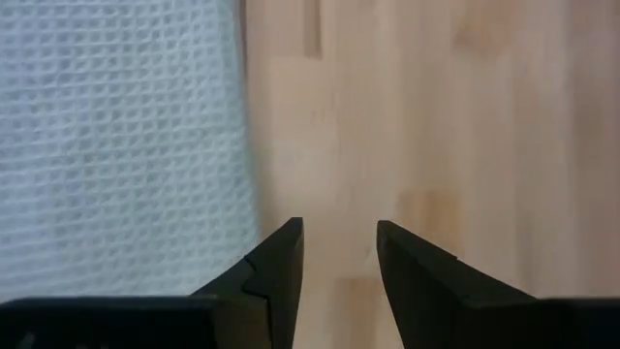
camera image wise should i go up or down to be aiming at the waffle-textured cloth at pixel (x=115, y=145)
up
The waffle-textured cloth at pixel (x=115, y=145) is on the left or the right of the end effector?
left
In the approach direction, what's the distance between the fingertips and the waffle-textured cloth at pixel (x=115, y=145), in inches?
2.2
